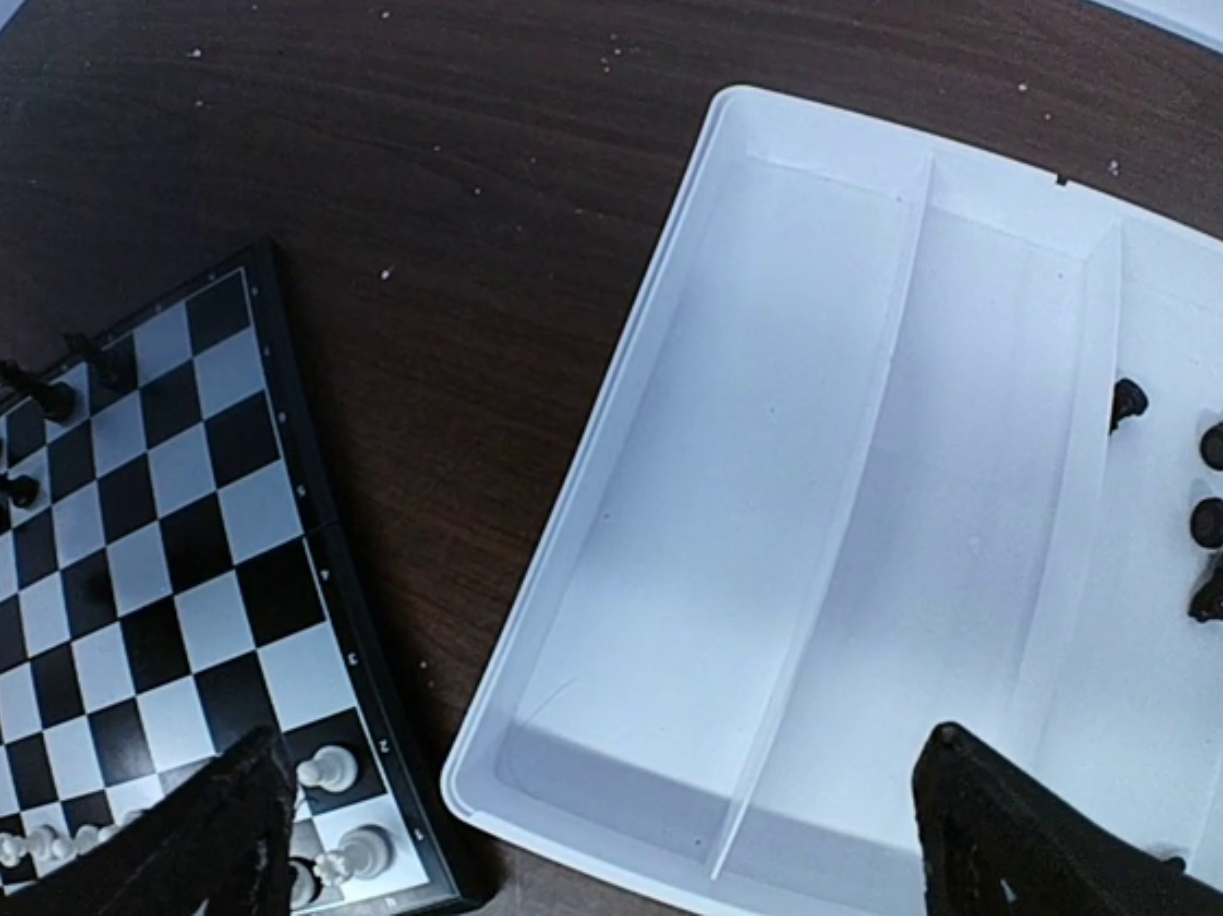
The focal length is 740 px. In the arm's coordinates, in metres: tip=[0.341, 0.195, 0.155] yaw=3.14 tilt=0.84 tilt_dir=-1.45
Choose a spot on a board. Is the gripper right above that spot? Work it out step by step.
Board: at (171, 605)
Spot straight below the gripper: (669, 731)
Offset right in the picture ≈ -0.186 m
Offset up in the picture ≈ 0.038 m
Picture right, in the arm's axes = (cos(yaw), sin(yaw)) = (cos(3.14), sin(3.14)) = (-1.000, 0.002)
Picture up, in the arm's axes = (-sin(yaw), cos(yaw)) = (-0.002, -1.000)
Move = offset right · picture right + offset up · picture up = -0.186 · (-1.000, 0.002) + 0.038 · (-0.002, -1.000) = (0.186, -0.038) m
Goal = tip + move = (0.341, 0.195) + (0.186, -0.038) = (0.527, 0.157) m
Length of the move = √(0.186² + (-0.038)²) = 0.190 m
Lined up (within 0.02 m)? 0.190 ≥ 0.02, so no
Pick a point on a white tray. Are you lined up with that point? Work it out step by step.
White tray: at (853, 522)
Spot straight below the gripper: (669, 731)
Offset right in the picture ≈ 0.065 m
Offset up in the picture ≈ 0.065 m
Picture right, in the arm's axes = (cos(yaw), sin(yaw)) = (cos(3.14), sin(3.14)) = (-1.000, 0.002)
Picture up, in the arm's axes = (-sin(yaw), cos(yaw)) = (-0.002, -1.000)
Move = offset right · picture right + offset up · picture up = 0.065 · (-1.000, 0.002) + 0.065 · (-0.002, -1.000) = (-0.065, -0.065) m
Goal = tip + move = (0.341, 0.195) + (-0.065, -0.065) = (0.276, 0.130) m
Length of the move = √((-0.065)² + (-0.065)²) = 0.092 m
Lined up (within 0.02 m)? 0.092 ≥ 0.02, so no
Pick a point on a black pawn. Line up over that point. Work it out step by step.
Black pawn: at (53, 398)
Spot straight below the gripper: (669, 731)
Offset right in the picture ≈ -0.272 m
Offset up in the picture ≈ 0.125 m
Picture right, in the arm's axes = (cos(yaw), sin(yaw)) = (cos(3.14), sin(3.14)) = (-1.000, 0.002)
Picture up, in the arm's axes = (-sin(yaw), cos(yaw)) = (-0.002, -1.000)
Move = offset right · picture right + offset up · picture up = -0.272 · (-1.000, 0.002) + 0.125 · (-0.002, -1.000) = (0.272, -0.126) m
Goal = tip + move = (0.341, 0.195) + (0.272, -0.126) = (0.613, 0.069) m
Length of the move = √(0.272² + (-0.126)²) = 0.300 m
Already lined up (within 0.02 m)? 0.300 ≥ 0.02, so no
